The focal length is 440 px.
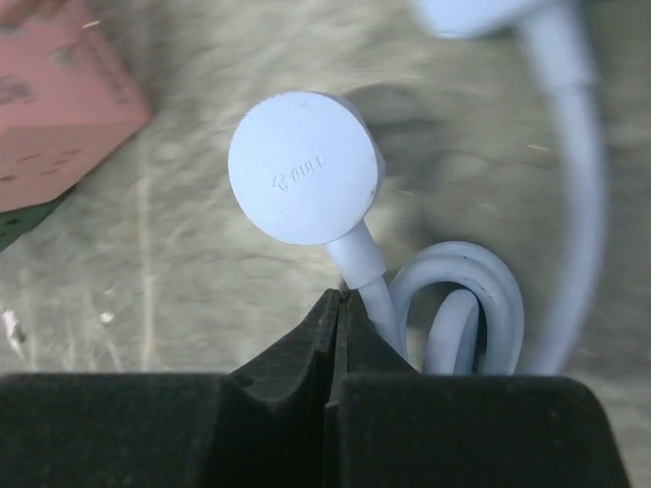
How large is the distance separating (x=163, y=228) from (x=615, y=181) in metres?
0.156

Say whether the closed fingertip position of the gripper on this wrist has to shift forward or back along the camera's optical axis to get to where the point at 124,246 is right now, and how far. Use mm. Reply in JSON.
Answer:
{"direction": "forward", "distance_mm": 44}

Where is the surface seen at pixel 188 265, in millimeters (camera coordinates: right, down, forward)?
(-54, 9, 181)

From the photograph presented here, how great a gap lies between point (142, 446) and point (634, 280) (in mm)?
125

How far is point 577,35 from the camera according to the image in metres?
0.098

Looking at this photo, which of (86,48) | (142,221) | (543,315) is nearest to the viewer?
(543,315)

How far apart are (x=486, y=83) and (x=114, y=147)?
131mm

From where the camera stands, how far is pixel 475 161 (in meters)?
0.119

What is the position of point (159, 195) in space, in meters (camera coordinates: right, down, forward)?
(-0.063, -0.019, 0.174)

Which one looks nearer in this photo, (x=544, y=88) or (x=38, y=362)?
(x=544, y=88)

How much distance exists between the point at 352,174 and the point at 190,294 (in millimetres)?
113

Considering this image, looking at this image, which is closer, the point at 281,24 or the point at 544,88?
the point at 544,88

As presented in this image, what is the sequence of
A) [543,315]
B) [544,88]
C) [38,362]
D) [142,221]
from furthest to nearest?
[38,362], [142,221], [543,315], [544,88]

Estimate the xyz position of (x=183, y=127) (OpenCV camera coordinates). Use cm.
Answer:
(-4.9, -4.1, 15.7)

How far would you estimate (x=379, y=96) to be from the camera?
124 mm

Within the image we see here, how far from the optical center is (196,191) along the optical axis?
16.5 centimetres

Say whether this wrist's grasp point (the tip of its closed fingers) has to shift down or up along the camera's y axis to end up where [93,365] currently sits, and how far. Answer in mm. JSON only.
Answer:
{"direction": "down", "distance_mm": 45}

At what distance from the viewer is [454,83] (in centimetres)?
11.4

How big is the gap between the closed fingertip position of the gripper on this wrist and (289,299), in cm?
2.4

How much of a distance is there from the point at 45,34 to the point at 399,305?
0.132 metres

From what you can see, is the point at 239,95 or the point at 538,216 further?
the point at 239,95

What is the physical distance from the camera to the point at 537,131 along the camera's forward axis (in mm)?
110

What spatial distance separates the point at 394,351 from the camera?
89 mm

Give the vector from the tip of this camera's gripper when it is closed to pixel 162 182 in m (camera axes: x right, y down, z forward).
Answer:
(-0.067, -0.041, 0.022)

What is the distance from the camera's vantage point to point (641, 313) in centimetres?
11.4

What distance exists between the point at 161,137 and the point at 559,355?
6.00 inches

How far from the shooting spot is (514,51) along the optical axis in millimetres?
105
